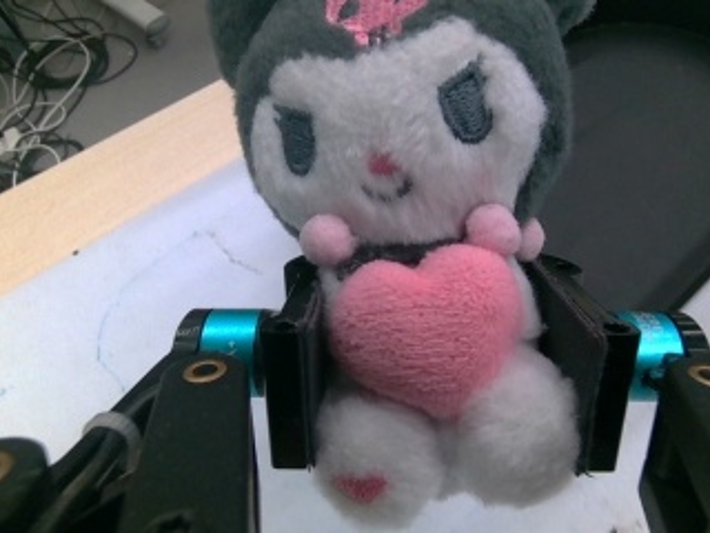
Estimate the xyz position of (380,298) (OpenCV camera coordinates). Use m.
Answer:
(0.004, 0.004, 0.065)

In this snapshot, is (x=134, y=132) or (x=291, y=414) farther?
(x=134, y=132)

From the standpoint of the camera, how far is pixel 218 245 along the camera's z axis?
24.3cm

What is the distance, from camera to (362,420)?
0.075 m

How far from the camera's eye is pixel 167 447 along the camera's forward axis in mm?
57

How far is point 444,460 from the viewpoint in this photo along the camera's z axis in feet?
0.247

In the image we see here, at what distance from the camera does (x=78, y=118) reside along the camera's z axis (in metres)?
1.227

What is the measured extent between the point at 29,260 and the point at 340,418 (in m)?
0.260

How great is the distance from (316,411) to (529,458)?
0.110ft

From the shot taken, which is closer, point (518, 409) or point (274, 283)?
point (518, 409)

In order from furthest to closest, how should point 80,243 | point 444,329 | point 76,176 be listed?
point 76,176 > point 80,243 > point 444,329

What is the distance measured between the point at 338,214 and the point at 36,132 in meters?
1.391

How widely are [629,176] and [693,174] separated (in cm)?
3.4

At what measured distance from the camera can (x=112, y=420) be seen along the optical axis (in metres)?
0.070

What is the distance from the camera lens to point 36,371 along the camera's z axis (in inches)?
8.60

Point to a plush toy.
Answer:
[411, 256]

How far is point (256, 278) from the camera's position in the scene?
0.233m

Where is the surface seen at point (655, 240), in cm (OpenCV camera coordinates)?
(14.7, -1.2, 22.6)
